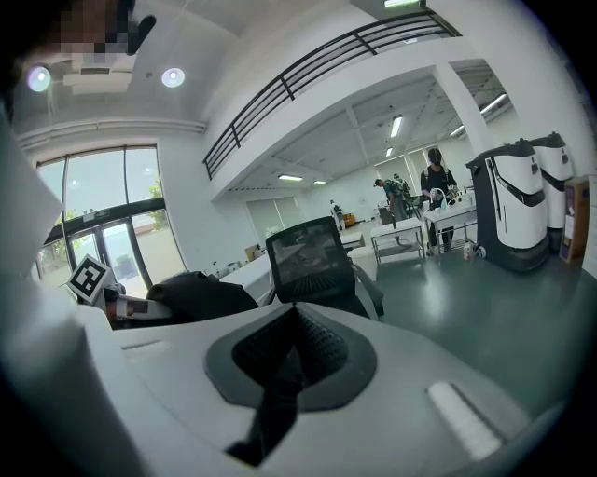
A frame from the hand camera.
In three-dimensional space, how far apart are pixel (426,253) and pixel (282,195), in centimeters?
approximately 551.2 cm
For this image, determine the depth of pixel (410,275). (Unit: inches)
approximately 52.8 in
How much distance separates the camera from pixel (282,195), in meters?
approximately 6.064 m
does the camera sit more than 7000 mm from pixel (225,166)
nope
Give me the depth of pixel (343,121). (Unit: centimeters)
approximately 232.3 cm
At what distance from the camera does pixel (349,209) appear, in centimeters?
approximately 550.7 cm
